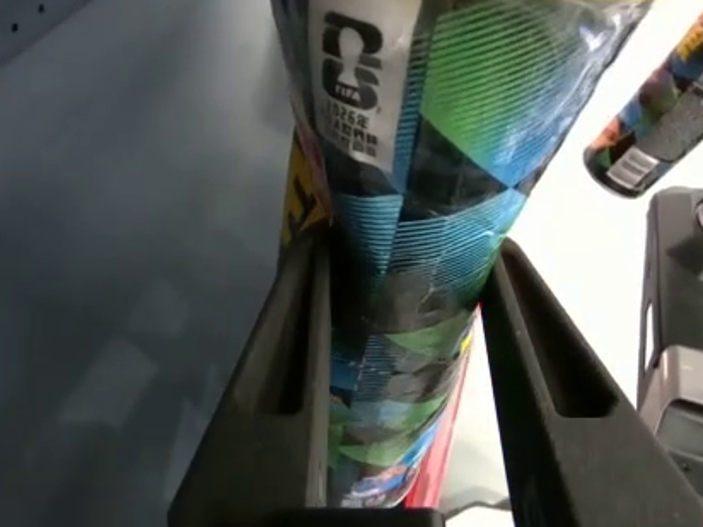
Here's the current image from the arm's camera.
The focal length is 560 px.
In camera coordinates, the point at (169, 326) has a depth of 25 centimeters.
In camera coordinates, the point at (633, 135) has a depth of 43 centimeters.
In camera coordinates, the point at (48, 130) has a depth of 31 centimeters.
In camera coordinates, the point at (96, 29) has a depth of 37 centimeters.
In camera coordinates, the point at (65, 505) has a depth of 21 centimeters.
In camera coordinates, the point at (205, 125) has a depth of 33 centimeters.
